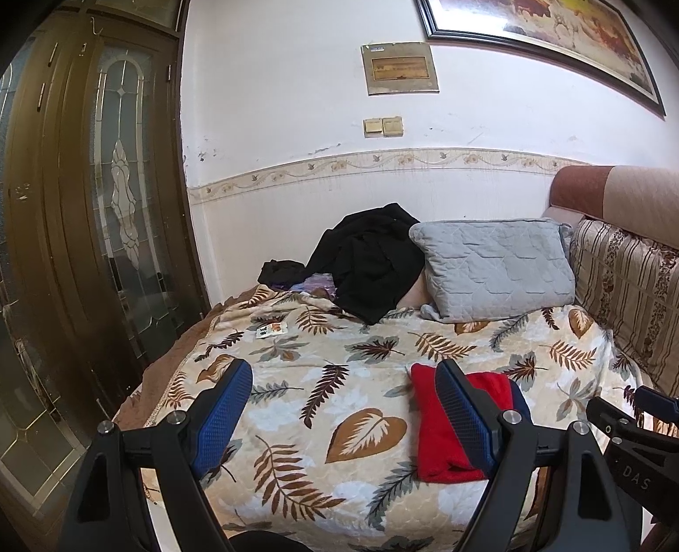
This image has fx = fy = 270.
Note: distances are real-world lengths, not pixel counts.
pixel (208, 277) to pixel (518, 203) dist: 165.4 cm
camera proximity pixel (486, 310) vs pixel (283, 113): Pixel (486, 310)
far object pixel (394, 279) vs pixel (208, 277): Pixel (208, 277)
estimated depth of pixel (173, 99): 100.8 cm
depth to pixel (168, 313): 112.8 cm
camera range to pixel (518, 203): 101.4 cm
